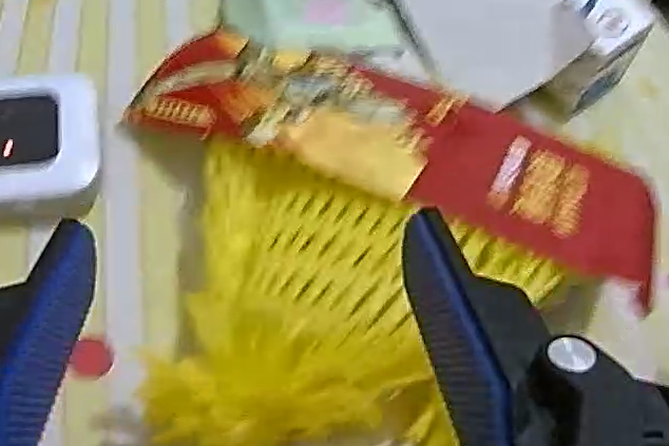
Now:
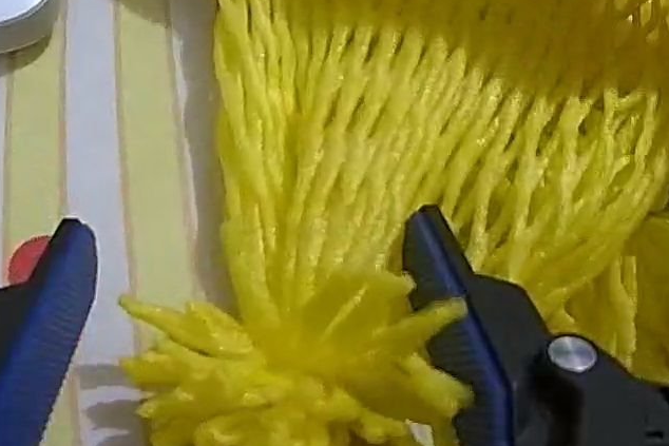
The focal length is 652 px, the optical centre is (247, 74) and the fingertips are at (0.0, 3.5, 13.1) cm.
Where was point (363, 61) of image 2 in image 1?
[300, 213]
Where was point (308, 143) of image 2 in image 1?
[258, 260]
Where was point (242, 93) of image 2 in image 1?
[218, 238]
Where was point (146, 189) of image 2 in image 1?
[157, 308]
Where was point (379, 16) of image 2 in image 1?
[316, 186]
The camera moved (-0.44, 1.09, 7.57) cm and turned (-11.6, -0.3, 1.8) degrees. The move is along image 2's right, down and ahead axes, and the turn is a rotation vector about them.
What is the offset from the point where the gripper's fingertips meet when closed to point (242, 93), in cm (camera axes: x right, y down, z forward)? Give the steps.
Same point in image 1: (218, 238)
Lens distortion: too large to triangulate
Depth ≈ 13.3 cm
Right of the camera = (x - centre x) * depth / focal length = (242 - 247) * 13.3 / 652 = -0.1 cm
Down from the camera = (y - centre y) * depth / focal length = (93 - 74) * 13.3 / 652 = 0.4 cm
Offset = (right, down, depth) - fingertips = (-0.1, 0.4, 13.3) - (0.0, 3.5, 13.1) = (-0.1, -3.1, 0.2) cm
Between the fingers? no
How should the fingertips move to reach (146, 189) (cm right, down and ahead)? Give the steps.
Same point in image 1: (157, 308)
Lens distortion: too large to triangulate
Depth ≈ 14.0 cm
Right of the camera = (x - centre x) * depth / focal length = (146 - 247) * 14.0 / 652 = -2.2 cm
Down from the camera = (y - centre y) * depth / focal length = (189 - 74) * 14.0 / 652 = 2.5 cm
Offset = (right, down, depth) - fingertips = (-2.2, 2.5, 14.0) - (0.0, 3.5, 13.1) = (-2.2, -1.0, 0.9) cm
Between the fingers? maybe
